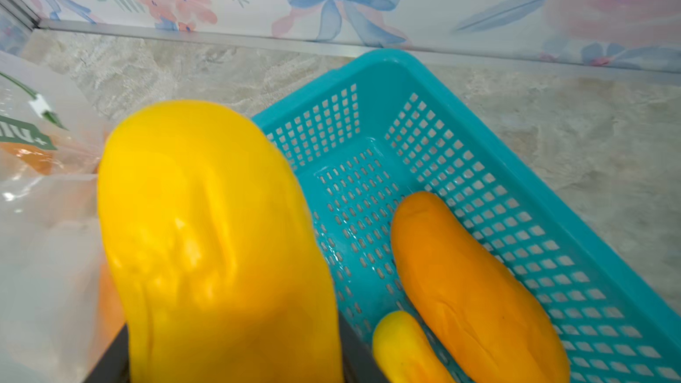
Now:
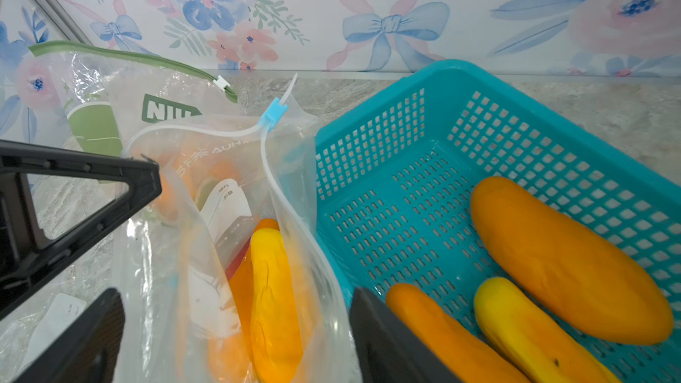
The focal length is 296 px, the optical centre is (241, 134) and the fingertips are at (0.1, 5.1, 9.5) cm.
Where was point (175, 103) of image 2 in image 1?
[7, 119]
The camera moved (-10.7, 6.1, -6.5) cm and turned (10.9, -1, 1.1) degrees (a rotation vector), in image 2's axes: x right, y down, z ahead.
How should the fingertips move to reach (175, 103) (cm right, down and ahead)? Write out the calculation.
Match in image 1: (7, 119)
Lens distortion: small
With the camera's turn undone = (7, 119) rotated by (-10.9, 1, -1.1) degrees = (13, 180)
Shift in x = 13 - 175 = -162 px
Pixels from centre = 13 - 241 = -228 px
Depth = (focal length · move right - pixels from centre · move ahead) / shift = (296 · (-10.7) - (-228) · (-6.5)) / (-162) = (-3167.2 - 1482) / (-162) = -4649.2 / (-162) = 28.7 cm
Right of the camera ≈ -6.4 cm
Down from the camera ≈ -2.8 cm
Offset = (right, down, depth) - fingertips = (-6.4, -2.8, 28.7) - (0.1, 5.1, 9.5) = (-6.5, -7.9, 19.2) cm
If I closed now, would that point be between the fingertips? no
